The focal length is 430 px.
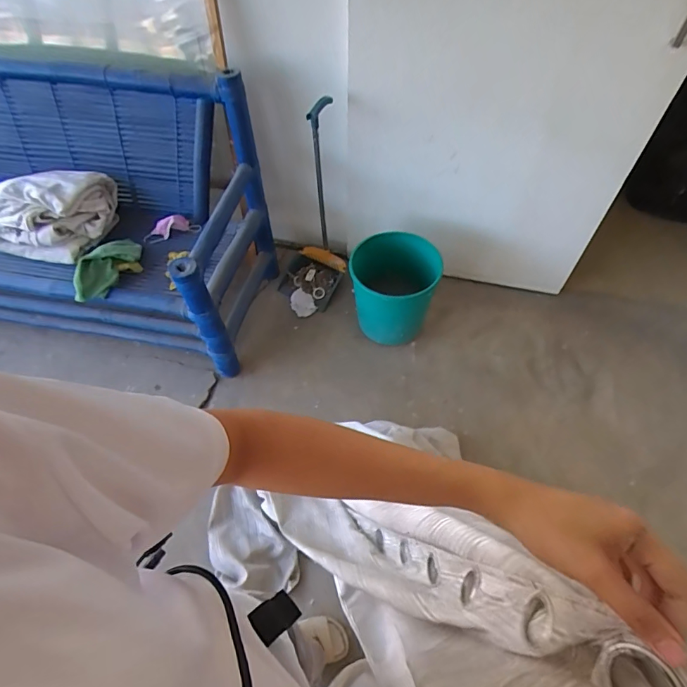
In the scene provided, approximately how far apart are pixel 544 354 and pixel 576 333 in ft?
0.58

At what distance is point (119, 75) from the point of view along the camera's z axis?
145.7 centimetres

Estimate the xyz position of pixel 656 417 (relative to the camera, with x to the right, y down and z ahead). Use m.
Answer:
(1.156, 0.274, 1.606)

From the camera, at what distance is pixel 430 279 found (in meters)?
1.54

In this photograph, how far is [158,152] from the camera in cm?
169.1

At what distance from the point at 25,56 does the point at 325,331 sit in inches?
55.77

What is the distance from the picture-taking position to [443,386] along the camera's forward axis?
5.699 feet

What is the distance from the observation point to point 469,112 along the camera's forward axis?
1.50 meters

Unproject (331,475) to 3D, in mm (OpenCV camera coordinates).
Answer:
(-10, 112, 370)

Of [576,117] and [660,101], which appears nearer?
[660,101]

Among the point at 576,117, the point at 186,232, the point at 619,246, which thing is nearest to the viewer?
the point at 576,117

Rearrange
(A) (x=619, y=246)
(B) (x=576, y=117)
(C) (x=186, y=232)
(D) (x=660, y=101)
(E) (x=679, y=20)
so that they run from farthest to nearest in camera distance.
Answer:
(A) (x=619, y=246), (C) (x=186, y=232), (B) (x=576, y=117), (D) (x=660, y=101), (E) (x=679, y=20)

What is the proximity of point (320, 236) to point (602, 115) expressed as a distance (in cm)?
120.8

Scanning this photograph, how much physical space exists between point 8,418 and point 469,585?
0.54 m

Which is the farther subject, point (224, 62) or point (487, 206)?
point (487, 206)

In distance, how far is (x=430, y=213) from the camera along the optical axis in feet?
6.03

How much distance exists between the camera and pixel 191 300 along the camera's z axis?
1.42m

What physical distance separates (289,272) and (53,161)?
3.523ft

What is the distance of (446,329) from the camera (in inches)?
73.59

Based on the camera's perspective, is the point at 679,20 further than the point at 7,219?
No

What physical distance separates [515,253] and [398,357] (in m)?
0.66

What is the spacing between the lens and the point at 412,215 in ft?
6.15

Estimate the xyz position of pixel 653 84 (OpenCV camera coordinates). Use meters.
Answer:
(0.922, -0.772, 1.293)
